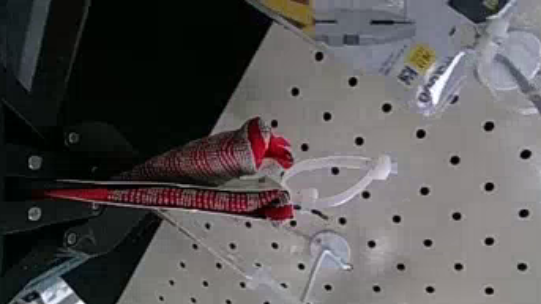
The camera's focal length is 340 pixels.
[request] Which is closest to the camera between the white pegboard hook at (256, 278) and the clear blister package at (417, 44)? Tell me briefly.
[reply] The clear blister package sits closer.
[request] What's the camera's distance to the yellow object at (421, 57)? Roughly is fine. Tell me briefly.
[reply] It's 0.14 m away.
